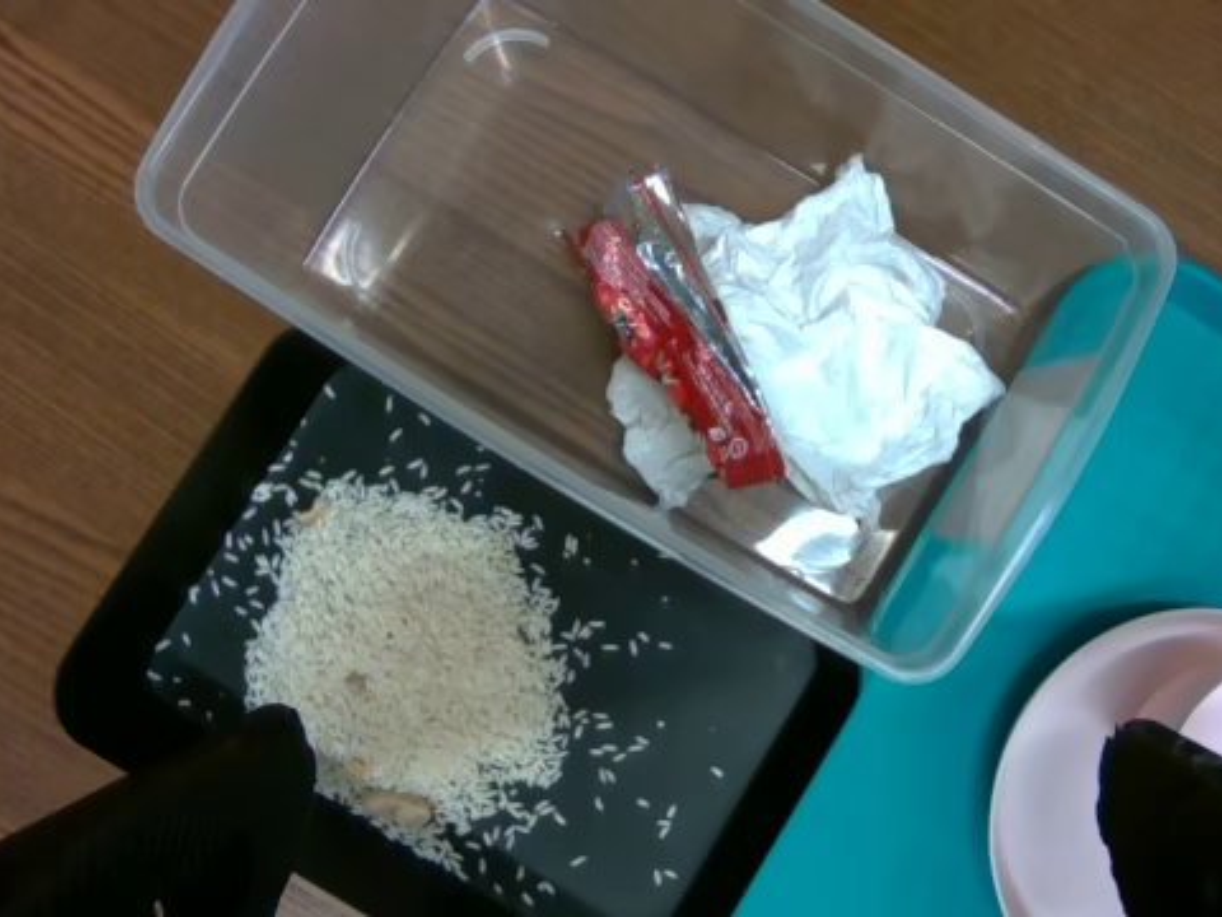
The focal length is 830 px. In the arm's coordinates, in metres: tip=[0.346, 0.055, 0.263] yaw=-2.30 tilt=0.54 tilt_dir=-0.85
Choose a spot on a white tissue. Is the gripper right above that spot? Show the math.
White tissue: pixel (874, 383)
Spot straight below the gripper: (662, 585)
Offset right in the picture ≈ 0.088 m
Offset up in the picture ≈ 0.086 m
Picture right, in the arm's axes = (cos(yaw), sin(yaw)) = (cos(-2.30), sin(-2.30)) = (-0.666, -0.746)
Picture up, in the arm's axes = (-sin(yaw), cos(yaw)) = (0.746, -0.666)
Move = offset right × picture right + offset up × picture up = 0.088 × (-0.666, -0.746) + 0.086 × (0.746, -0.666) = (0.006, -0.123) m
Goal = tip + move = (0.346, 0.055) + (0.006, -0.123) = (0.352, -0.068) m
Distance to move = √(0.006² + (-0.123)²) = 0.123 m
Lined up (within 0.02 m)? 0.123 ≥ 0.02, so no
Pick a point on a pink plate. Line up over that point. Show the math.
Pink plate: pixel (1192, 645)
Spot straight below the gripper: (662, 585)
Offset right in the picture ≈ 0.235 m
Offset up in the picture ≈ -0.025 m
Picture right, in the arm's axes = (cos(yaw), sin(yaw)) = (cos(-2.30), sin(-2.30)) = (-0.666, -0.746)
Picture up, in the arm's axes = (-sin(yaw), cos(yaw)) = (0.746, -0.666)
Move = offset right × picture right + offset up × picture up = 0.235 × (-0.666, -0.746) + (-0.025) × (0.746, -0.666) = (-0.175, -0.159) m
Goal = tip + move = (0.346, 0.055) + (-0.175, -0.159) = (0.171, -0.104) m
Distance to move = √((-0.175)² + (-0.159)²) = 0.236 m
Lined up before moving (within 0.02 m)? 0.236 ≥ 0.02, so no
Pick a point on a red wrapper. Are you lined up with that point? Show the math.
Red wrapper: pixel (632, 245)
Spot straight below the gripper: (662, 585)
Offset right in the picture ≈ -0.014 m
Offset up in the picture ≈ 0.135 m
Picture right, in the arm's axes = (cos(yaw), sin(yaw)) = (cos(-2.30), sin(-2.30)) = (-0.666, -0.746)
Picture up, in the arm's axes = (-sin(yaw), cos(yaw)) = (0.746, -0.666)
Move = offset right × picture right + offset up × picture up = -0.014 × (-0.666, -0.746) + 0.135 × (0.746, -0.666) = (0.110, -0.079) m
Goal = tip + move = (0.346, 0.055) + (0.110, -0.079) = (0.456, -0.024) m
Distance to move = √(0.110² + (-0.079)²) = 0.135 m
Lined up (within 0.02 m)? 0.135 ≥ 0.02, so no
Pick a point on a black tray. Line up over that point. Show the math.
Black tray: pixel (749, 691)
Spot straight below the gripper: (662, 585)
Offset right in the picture ≈ 0.039 m
Offset up in the picture ≈ -0.045 m
Picture right, in the arm's axes = (cos(yaw), sin(yaw)) = (cos(-2.30), sin(-2.30)) = (-0.666, -0.746)
Picture up, in the arm's axes = (-sin(yaw), cos(yaw)) = (0.746, -0.666)
Move = offset right × picture right + offset up × picture up = 0.039 × (-0.666, -0.746) + (-0.045) × (0.746, -0.666) = (-0.060, 0.001) m
Goal = tip + move = (0.346, 0.055) + (-0.060, 0.001) = (0.286, 0.056) m
Distance to move = √((-0.060)² + 0.001²) = 0.060 m
Lined up before moving (within 0.02 m)? 0.060 ≥ 0.02, so no
